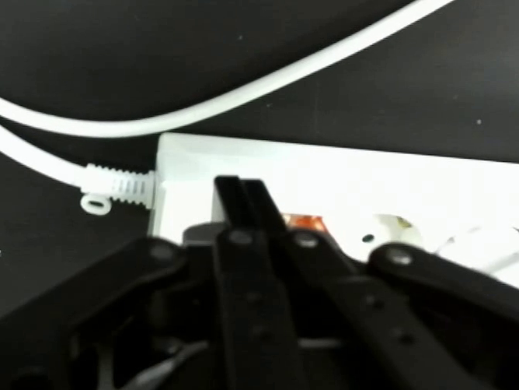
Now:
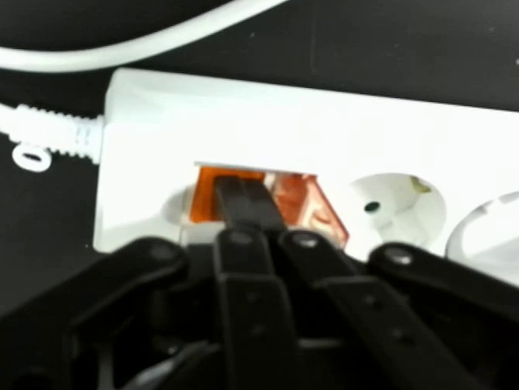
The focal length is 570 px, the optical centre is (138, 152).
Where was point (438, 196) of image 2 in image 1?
[417, 230]
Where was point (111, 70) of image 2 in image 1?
[158, 135]
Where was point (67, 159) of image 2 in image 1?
[125, 206]
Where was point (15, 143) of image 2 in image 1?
[83, 194]
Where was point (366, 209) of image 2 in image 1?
[363, 240]
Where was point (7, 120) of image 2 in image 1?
[78, 176]
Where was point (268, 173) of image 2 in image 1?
[285, 214]
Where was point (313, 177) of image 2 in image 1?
[319, 218]
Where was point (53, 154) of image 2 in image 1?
[114, 201]
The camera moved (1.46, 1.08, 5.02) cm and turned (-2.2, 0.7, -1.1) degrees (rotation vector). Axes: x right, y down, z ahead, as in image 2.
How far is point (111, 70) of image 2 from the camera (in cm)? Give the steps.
In image 1: (158, 135)
Lens distortion: small
Without the rotation = (158, 135) rotated by (2.2, -0.7, 1.1) degrees = (152, 113)
Shift in y = 113 - 70 = 43 px
Pixels from centre = 113 - 152 = -39 px
Depth = (focal length × move down - pixels from centre × move ahead) / shift = (570 × 1.08 - (-39) × 5.02) / 43 = (615.6 - (-195.78)) / 43 = 811.38 / 43 = 18.9 cm
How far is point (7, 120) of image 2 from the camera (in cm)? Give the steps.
In image 1: (78, 176)
Lens distortion: small
Without the rotation = (78, 176) rotated by (2.2, -0.7, 1.1) degrees = (71, 153)
Shift in x = 71 - 7 = 64 px
Pixels from centre = 71 - 138 = -67 px
Depth = (focal length × move right - pixels from centre × move ahead) / shift = (570 × 1.46 - (-67) × 5.02) / 64 = (832.2 - (-336.34)) / 64 = 1168.54 / 64 = 18.3 cm
